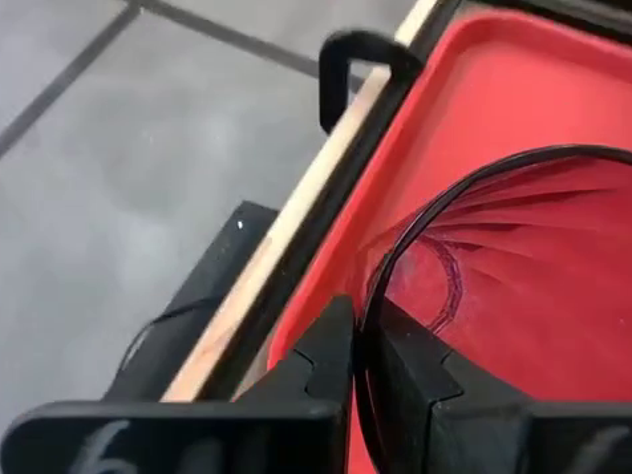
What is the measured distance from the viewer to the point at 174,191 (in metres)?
1.35

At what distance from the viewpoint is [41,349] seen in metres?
1.17

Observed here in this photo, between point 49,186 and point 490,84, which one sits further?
point 49,186

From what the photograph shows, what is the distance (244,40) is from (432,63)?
1.39 m

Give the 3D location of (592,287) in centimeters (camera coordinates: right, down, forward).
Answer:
(8.3, 1.5, 12.7)

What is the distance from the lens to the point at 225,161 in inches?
54.59

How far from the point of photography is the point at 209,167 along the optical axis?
54.25 inches

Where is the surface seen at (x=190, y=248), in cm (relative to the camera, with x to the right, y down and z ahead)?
(-36.8, 3.5, 126.6)

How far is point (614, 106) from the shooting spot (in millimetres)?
406

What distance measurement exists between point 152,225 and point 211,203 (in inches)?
7.44

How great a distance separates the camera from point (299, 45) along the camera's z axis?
158.2cm

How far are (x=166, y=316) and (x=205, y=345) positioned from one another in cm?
40.1

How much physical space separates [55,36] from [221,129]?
2.809 feet

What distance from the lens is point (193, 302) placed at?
68.4cm

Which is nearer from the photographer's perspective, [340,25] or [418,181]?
[418,181]

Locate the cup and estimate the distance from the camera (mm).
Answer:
[559, 304], 128 mm

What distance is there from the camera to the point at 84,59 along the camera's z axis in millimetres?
1625
